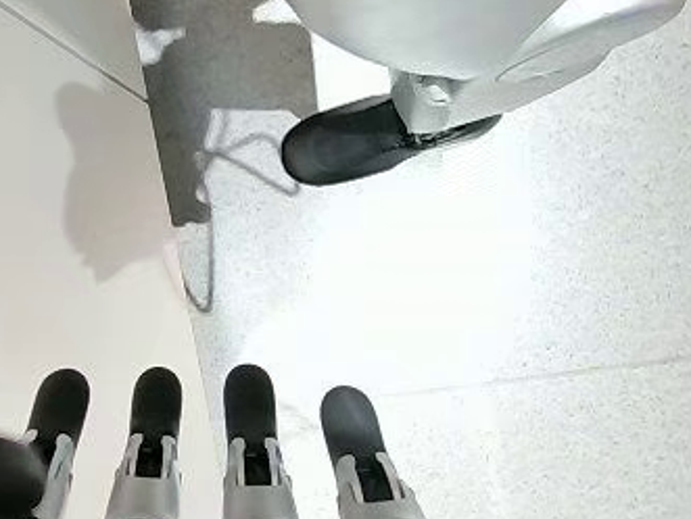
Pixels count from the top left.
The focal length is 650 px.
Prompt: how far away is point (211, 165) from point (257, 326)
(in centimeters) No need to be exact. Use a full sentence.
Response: In the real scene, point (257, 326) and point (211, 165) are separated by 15cm, point to point.

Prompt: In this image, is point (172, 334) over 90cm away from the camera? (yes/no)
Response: No.

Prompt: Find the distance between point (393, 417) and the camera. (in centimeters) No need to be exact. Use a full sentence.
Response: Point (393, 417) sits 60cm from the camera.

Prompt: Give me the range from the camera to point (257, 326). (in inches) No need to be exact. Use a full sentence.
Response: From the viewpoint of this photo, point (257, 326) is 23in away.

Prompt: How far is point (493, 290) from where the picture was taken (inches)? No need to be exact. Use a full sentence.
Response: The distance between the lens and point (493, 290) is 23in.

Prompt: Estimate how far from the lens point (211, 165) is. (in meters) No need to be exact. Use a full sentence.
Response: Point (211, 165) sits 0.56m from the camera.

